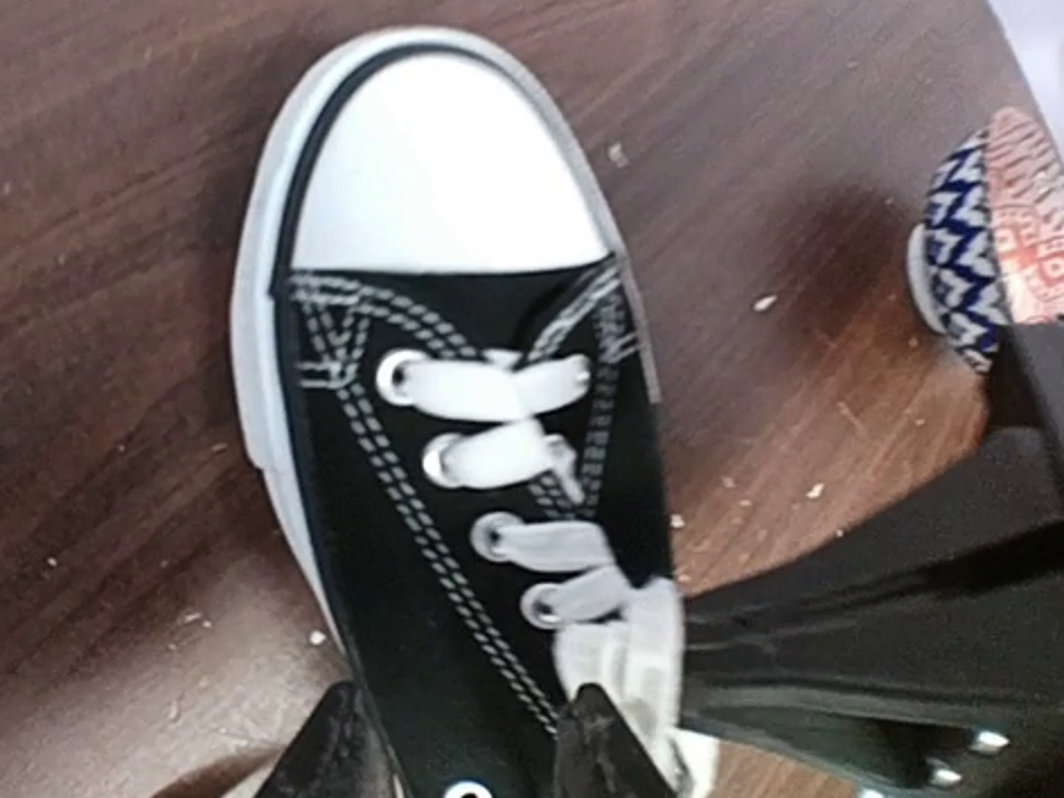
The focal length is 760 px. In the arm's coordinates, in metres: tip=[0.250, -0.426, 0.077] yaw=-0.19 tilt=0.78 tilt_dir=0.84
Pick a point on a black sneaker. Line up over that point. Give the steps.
Black sneaker: pixel (447, 370)
Where the gripper would land: (372, 662)
Offset right in the image ≈ 0.007 m
Offset up in the image ≈ 0.051 m
Image right, in the arm's axes = (cos(yaw), sin(yaw)) = (cos(-0.19), sin(-0.19)) = (0.982, -0.189)
Image up, in the arm's axes = (-sin(yaw), cos(yaw)) = (0.189, 0.982)
Move = offset right × image right + offset up × image up = 0.007 × (0.982, -0.189) + 0.051 × (0.189, 0.982) = (0.017, 0.049) m
New position = tip + move = (0.250, -0.426) + (0.017, 0.049) = (0.267, -0.377) m
Distance to move = √(0.017² + 0.049²) = 0.052 m
Lined up already (within 0.02 m)? 0.052 ≥ 0.02, so no
